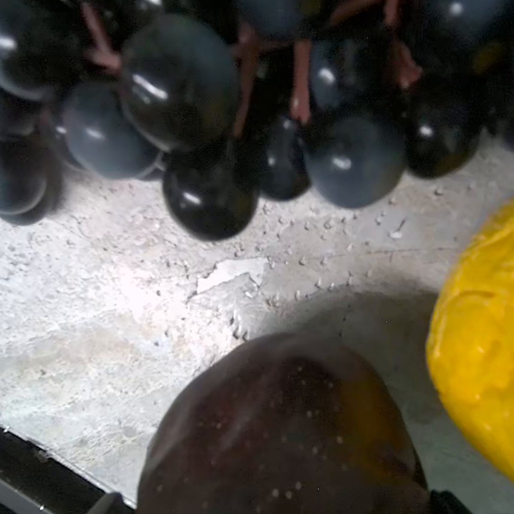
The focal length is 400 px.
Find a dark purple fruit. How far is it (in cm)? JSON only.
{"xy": [284, 510], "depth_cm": 6.8}
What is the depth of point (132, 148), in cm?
7.0
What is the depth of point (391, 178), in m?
0.072
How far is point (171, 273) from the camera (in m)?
0.122
